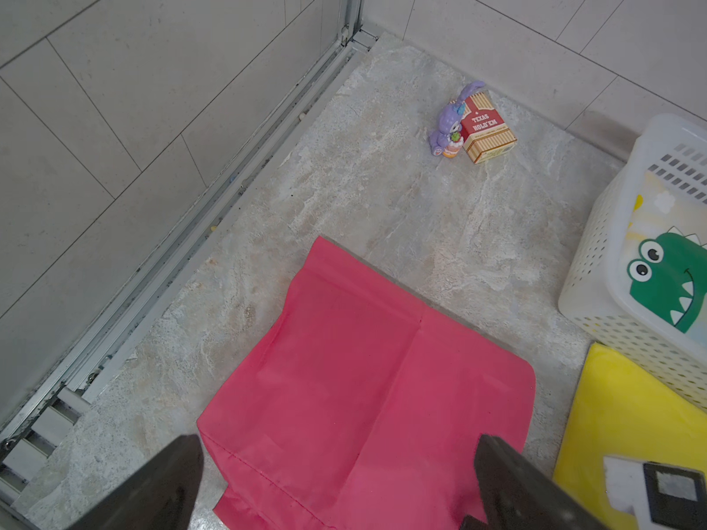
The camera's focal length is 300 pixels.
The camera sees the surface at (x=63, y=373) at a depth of 0.263 metres.
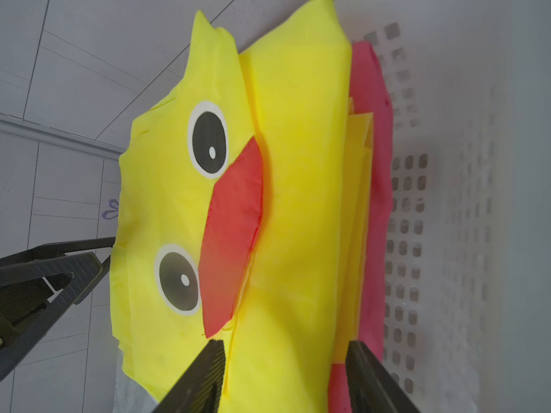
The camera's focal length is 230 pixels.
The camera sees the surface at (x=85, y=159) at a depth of 0.632 metres.
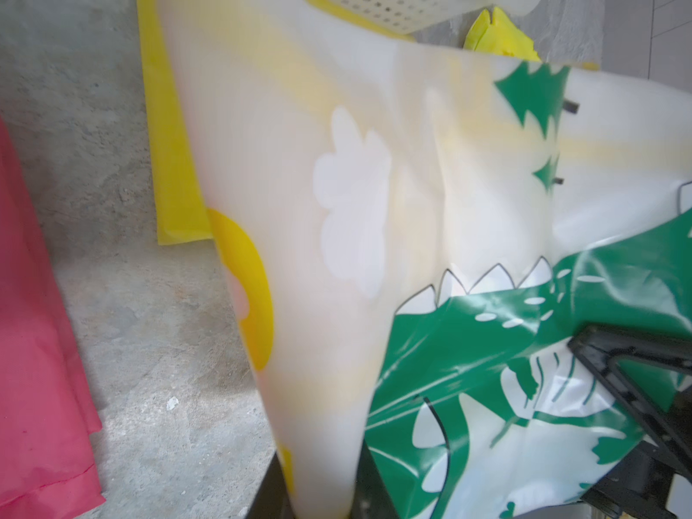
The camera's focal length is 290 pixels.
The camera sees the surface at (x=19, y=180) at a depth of 0.139 metres.
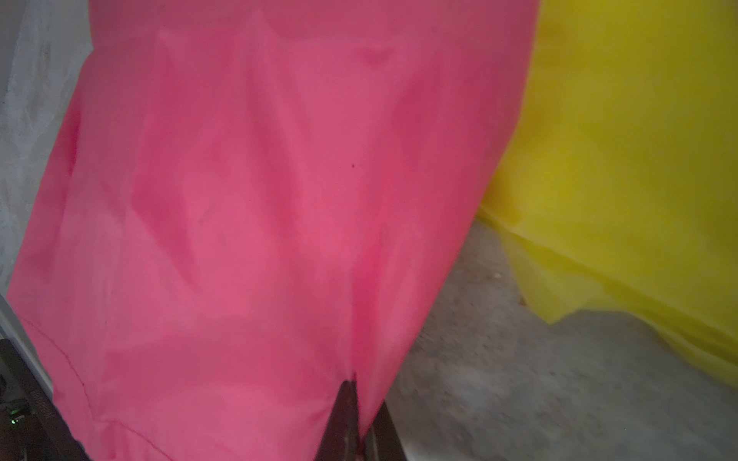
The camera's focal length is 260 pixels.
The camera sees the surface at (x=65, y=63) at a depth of 0.240 metres.
